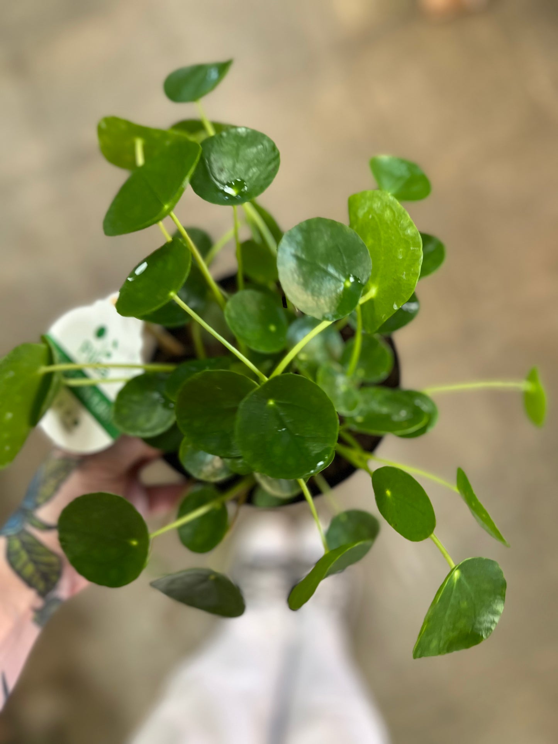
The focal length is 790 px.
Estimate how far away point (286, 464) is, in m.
0.268
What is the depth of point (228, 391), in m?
0.278
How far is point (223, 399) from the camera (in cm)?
28.0
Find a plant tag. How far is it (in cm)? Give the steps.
Pixel: (88, 346)
Opposite edges: (74, 451), (111, 295)
Size in the image = √((111 - 74)² + (451 - 295)²) = 160 px
Real size ≈ 8.0 cm
Depth = focal length × real size / size in the image = 790 × 8.0 / 160 = 39.5 cm
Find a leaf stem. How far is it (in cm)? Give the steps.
Pixel: (206, 507)
Opposite edges: (150, 539), (253, 479)
Size in the image = √((253 - 150)² + (539 - 479)²) = 119 px
Real size ≈ 5.4 cm
Depth = focal length × real size / size in the image = 790 × 5.4 / 119 = 35.8 cm
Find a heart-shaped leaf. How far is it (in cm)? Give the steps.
Pixel: (386, 254)
Opposite edges: (380, 191), (390, 315)
Size in the image = √((390 - 380)² + (315 - 191)²) = 124 px
Real size ≈ 4.3 cm
Depth = focal length × real size / size in the image = 790 × 4.3 / 124 = 27.4 cm
